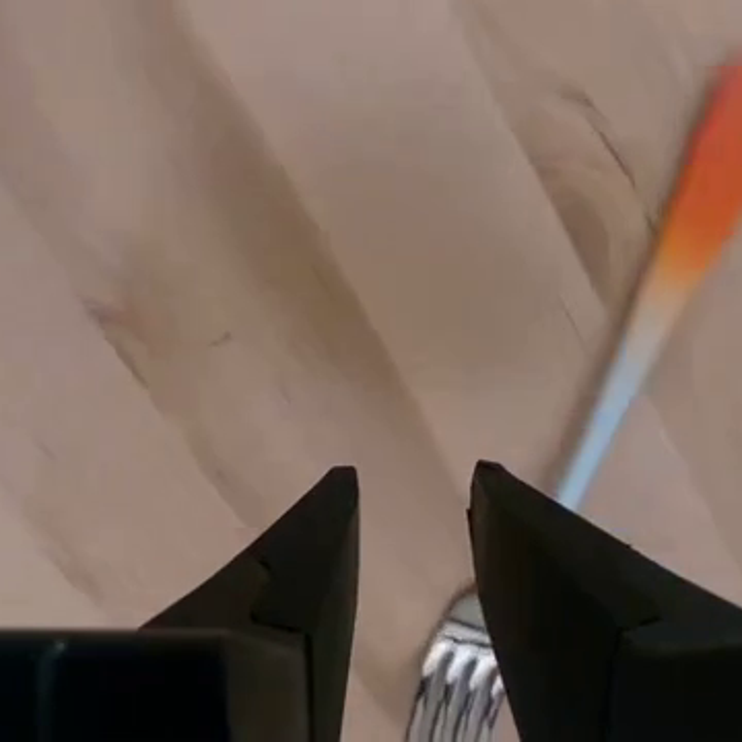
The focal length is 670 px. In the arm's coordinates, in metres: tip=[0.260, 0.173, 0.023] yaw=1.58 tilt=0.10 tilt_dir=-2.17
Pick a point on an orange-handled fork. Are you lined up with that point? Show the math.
Orange-handled fork: at (672, 268)
Going straight down, the gripper lands at: (422, 417)
Offset right in the picture ≈ 0.047 m
Offset up in the picture ≈ 0.031 m
Picture right, in the arm's axes = (cos(yaw), sin(yaw)) = (cos(1.58), sin(1.58)) = (-0.009, 1.000)
Picture up, in the arm's axes = (-sin(yaw), cos(yaw)) = (-1.000, -0.009)
Move = offset right × picture right + offset up × picture up = 0.047 × (-0.009, 1.000) + 0.031 × (-1.000, -0.009) = (-0.031, 0.047) m
Target = tip + move = (0.260, 0.173) + (-0.031, 0.047) = (0.229, 0.220) m
Distance to move = √((-0.031)² + 0.047²) = 0.056 m
Lined up (within 0.02 m)? 0.056 ≥ 0.02, so no
